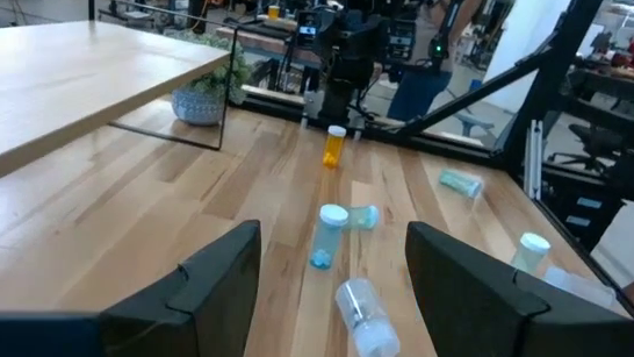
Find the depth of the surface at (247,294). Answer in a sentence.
The image puts the surface at (247,294) at a depth of 8.7 cm.
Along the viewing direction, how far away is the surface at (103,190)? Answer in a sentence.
Seen from the camera, the surface at (103,190) lies at a depth of 41.0 cm.
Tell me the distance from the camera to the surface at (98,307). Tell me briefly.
The depth of the surface at (98,307) is 27.8 cm.
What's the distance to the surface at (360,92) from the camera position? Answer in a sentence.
The camera sees the surface at (360,92) at a depth of 74.2 cm.
